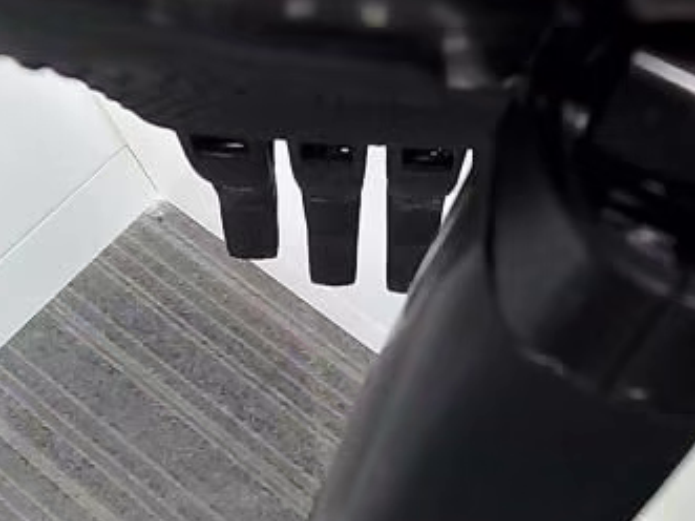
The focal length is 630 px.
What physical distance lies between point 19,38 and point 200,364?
72.8cm

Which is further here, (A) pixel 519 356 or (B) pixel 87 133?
(B) pixel 87 133

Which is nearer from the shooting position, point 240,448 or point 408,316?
point 408,316

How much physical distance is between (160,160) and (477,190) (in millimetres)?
710

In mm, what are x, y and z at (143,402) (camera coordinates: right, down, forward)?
(-229, 161, 754)

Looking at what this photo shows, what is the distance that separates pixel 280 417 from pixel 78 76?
0.686 metres

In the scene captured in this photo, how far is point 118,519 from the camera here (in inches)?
27.72

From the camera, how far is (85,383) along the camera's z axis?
77.2 cm

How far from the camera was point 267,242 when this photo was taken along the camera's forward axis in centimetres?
15.4

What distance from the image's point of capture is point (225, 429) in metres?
0.730

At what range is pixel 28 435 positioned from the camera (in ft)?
2.473

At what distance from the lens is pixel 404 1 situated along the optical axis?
0.177 ft

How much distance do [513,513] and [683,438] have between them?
0.020 meters

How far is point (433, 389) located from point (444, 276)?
12mm

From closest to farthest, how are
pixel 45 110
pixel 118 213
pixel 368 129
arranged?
pixel 368 129
pixel 45 110
pixel 118 213

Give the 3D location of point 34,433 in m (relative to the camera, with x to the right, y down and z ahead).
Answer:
(-0.345, 0.194, 0.754)

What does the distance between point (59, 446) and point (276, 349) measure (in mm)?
255

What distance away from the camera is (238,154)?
120 millimetres

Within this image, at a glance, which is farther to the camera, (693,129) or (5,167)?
(5,167)

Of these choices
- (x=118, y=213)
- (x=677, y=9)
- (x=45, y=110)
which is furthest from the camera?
(x=118, y=213)

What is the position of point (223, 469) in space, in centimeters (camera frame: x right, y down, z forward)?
(-13.4, 22.9, 71.2)

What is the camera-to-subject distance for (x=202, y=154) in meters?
0.118

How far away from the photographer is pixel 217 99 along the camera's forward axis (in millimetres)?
75
